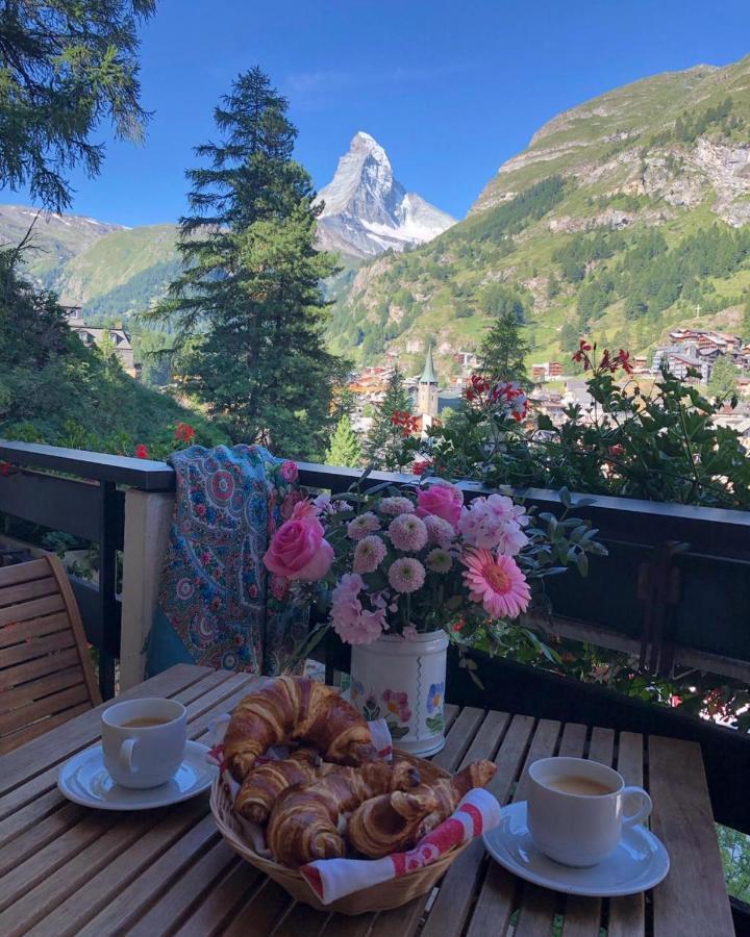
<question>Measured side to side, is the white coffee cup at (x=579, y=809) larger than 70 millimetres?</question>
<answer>Yep.</answer>
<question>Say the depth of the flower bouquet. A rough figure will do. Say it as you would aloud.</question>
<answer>One thousand two hundred nine millimetres.</answer>
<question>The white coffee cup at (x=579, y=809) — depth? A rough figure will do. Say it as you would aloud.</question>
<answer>One thousand twenty-eight millimetres.</answer>
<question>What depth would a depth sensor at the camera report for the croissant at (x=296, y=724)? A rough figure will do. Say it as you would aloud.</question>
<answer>One thousand eighty-four millimetres.</answer>
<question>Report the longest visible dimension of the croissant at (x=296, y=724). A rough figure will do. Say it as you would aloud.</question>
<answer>One hundred thirty-one millimetres.</answer>
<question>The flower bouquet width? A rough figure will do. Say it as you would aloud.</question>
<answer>Three hundred thirty-nine millimetres.</answer>
